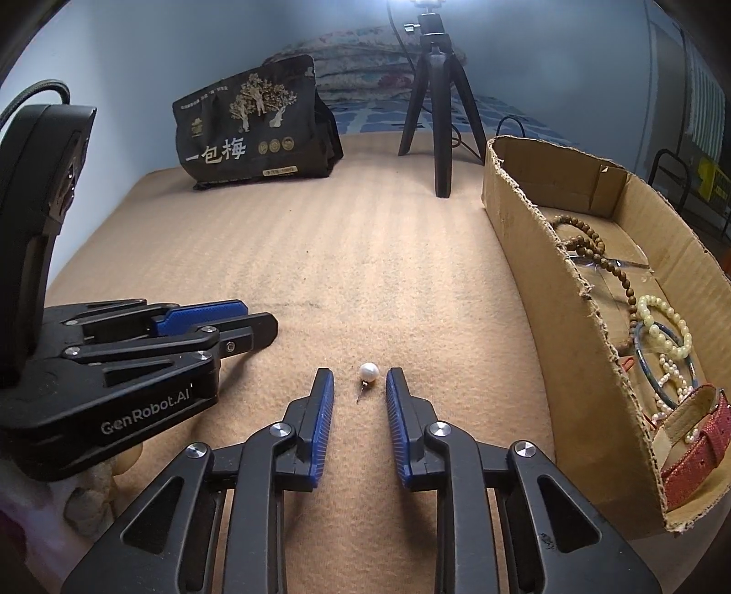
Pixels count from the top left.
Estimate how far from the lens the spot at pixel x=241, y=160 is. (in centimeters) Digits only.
30.4
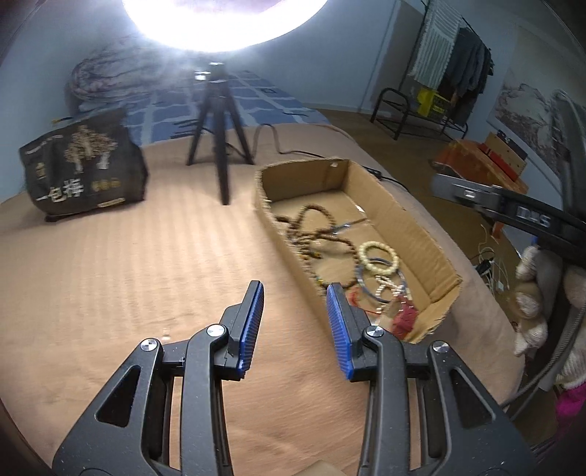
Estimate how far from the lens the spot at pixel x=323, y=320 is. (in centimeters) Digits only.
21.4
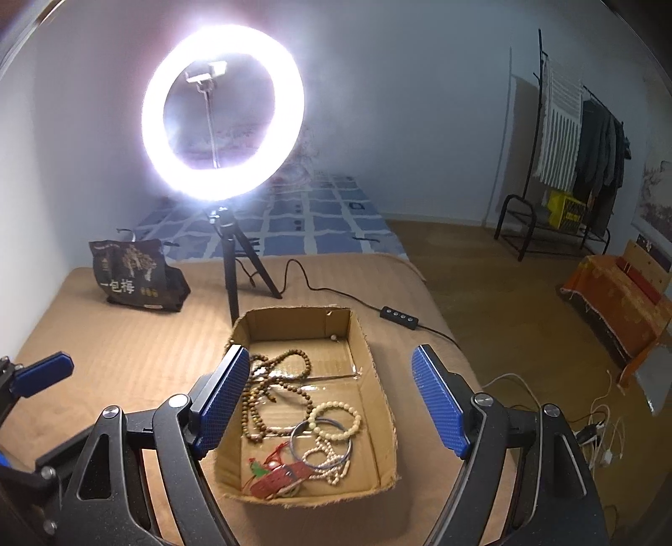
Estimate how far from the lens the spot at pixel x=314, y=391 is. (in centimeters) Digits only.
32.2
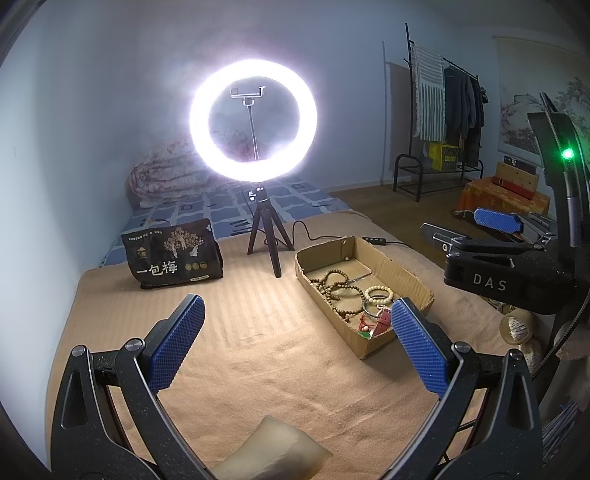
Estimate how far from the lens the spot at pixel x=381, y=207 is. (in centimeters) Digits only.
172.0
